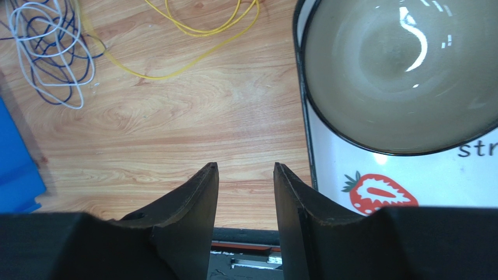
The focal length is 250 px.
> Robot, is the blue bin seen at (21, 183) under 100 centimeters from your finger tips?
Yes
> Lateral shift needed to align the end effector with the beige dish seen at (402, 55)?
12.1 centimeters right
> From this vantage point, how far off is the beige dish seen at (402, 55)?
19.2 centimeters
